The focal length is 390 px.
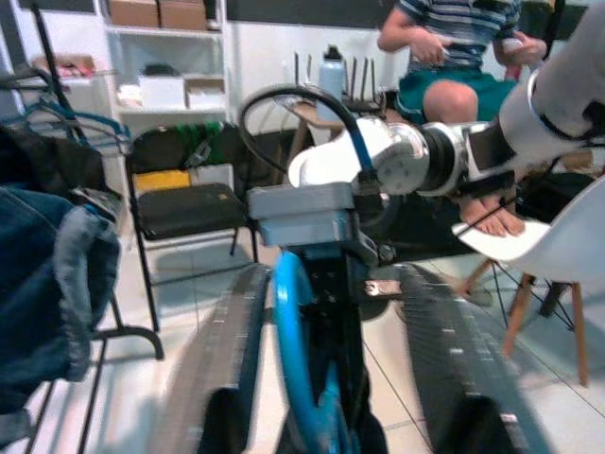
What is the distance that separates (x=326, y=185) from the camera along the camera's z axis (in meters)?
0.17

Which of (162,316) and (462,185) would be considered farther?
(162,316)

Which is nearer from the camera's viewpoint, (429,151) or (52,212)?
(429,151)

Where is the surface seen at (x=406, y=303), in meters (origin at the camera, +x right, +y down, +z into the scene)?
(0.025, 0.020, 0.097)

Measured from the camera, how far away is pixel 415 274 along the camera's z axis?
0.334 feet

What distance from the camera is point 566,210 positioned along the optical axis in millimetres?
898

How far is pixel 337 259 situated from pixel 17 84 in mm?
859

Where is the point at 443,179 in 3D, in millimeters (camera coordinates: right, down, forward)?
(129, -43, 361)

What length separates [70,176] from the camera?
2.072 ft

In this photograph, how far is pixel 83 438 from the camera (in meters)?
0.91

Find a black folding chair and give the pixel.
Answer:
[185, 203]

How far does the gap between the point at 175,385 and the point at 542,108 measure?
0.32 metres

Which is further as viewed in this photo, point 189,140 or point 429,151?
point 189,140

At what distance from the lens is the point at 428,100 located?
1.21m

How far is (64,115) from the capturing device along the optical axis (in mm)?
837

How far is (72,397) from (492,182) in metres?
1.20

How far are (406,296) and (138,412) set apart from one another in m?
1.16

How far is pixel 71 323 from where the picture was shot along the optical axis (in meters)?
0.53
